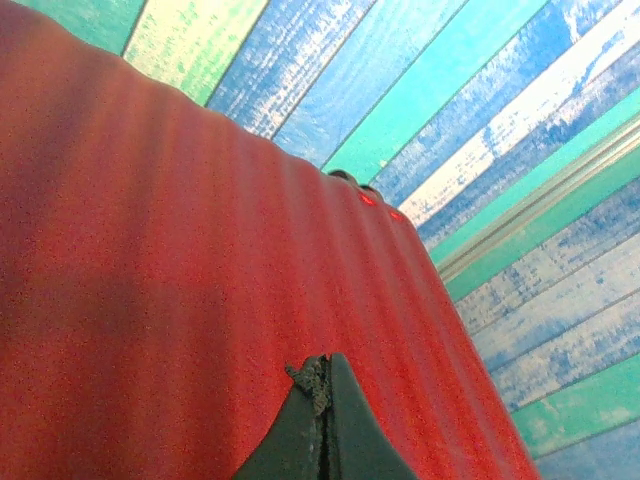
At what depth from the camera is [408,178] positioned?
645mm

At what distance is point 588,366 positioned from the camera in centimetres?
67.1

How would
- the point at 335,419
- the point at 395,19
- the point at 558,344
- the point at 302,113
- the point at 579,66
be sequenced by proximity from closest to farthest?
1. the point at 335,419
2. the point at 395,19
3. the point at 302,113
4. the point at 579,66
5. the point at 558,344

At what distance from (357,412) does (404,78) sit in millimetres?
501

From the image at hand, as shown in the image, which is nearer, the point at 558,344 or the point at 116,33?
the point at 116,33

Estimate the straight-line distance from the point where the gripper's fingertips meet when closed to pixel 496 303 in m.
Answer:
0.81

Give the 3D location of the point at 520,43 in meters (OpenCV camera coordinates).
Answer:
(0.261, -0.259, 0.508)

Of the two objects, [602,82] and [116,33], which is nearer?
[116,33]

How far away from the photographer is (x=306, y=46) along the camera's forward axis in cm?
42.8

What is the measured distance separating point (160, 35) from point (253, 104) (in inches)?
4.74

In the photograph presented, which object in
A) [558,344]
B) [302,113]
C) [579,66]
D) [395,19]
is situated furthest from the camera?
[558,344]

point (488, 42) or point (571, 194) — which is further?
point (571, 194)

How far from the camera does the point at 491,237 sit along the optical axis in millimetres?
833

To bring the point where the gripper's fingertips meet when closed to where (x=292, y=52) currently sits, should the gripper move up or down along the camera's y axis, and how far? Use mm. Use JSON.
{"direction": "up", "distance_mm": 240}

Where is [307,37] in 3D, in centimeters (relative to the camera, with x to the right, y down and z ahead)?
(-1.6, -22.0, 42.1)

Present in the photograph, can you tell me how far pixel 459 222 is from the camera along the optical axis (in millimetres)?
796

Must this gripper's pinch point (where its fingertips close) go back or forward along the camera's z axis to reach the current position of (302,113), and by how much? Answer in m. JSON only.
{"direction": "forward", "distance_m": 0.395}

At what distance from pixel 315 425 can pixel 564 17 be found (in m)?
0.62

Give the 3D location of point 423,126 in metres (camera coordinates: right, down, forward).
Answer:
(0.148, -0.166, 0.569)

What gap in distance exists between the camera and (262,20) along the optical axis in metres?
0.39

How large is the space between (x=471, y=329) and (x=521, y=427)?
20.4cm

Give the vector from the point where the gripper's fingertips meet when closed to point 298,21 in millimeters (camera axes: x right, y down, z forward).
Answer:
(-25, -262, 310)

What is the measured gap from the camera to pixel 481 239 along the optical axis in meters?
0.85

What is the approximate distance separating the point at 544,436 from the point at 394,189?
0.52 m

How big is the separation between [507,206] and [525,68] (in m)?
0.33

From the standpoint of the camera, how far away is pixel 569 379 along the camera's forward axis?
27.07 inches

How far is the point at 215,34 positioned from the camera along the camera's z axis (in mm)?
391
